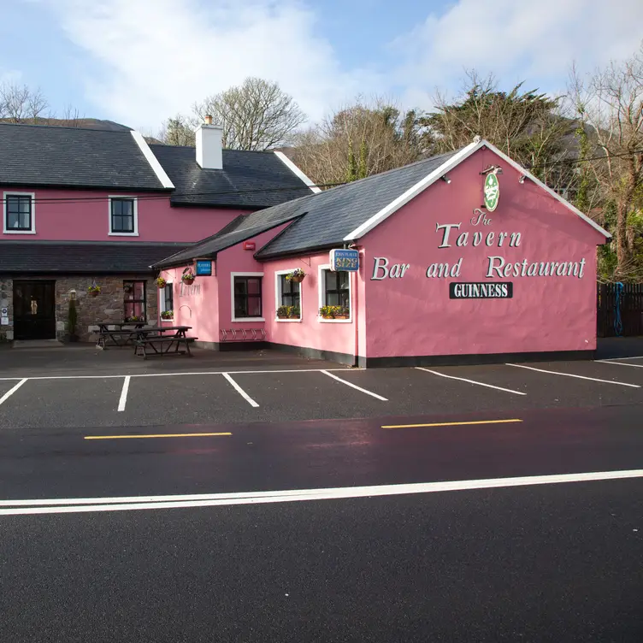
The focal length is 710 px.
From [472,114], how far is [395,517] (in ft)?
115

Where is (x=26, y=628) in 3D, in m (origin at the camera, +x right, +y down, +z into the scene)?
(-1.50, 1.56, 3.60)

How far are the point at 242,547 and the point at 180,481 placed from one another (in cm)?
189

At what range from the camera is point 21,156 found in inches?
1101

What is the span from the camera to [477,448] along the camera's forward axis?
7805mm

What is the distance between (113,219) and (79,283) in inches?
136

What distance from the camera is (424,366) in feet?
54.1

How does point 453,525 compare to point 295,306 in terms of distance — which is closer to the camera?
point 453,525

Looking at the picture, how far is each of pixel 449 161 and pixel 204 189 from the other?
15256 millimetres

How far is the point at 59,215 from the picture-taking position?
2734cm

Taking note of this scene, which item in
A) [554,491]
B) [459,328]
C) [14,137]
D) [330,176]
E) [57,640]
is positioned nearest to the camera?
[57,640]

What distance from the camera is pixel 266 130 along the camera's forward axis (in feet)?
155

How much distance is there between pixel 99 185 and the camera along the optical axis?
1079 inches

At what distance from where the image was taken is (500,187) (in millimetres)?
17156

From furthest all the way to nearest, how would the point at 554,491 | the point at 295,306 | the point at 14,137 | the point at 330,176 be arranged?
1. the point at 330,176
2. the point at 14,137
3. the point at 295,306
4. the point at 554,491

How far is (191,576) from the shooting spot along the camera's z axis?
4230 millimetres

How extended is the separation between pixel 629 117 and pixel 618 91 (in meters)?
1.24

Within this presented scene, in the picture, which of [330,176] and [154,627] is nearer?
[154,627]

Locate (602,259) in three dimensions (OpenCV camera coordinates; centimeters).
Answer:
(1194, -263, 3002)

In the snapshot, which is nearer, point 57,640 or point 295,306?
point 57,640

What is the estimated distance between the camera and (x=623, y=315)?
26.4 meters

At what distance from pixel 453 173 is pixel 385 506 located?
12.6 meters

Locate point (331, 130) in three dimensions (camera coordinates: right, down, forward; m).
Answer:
(0.64, -12.43, 45.94)
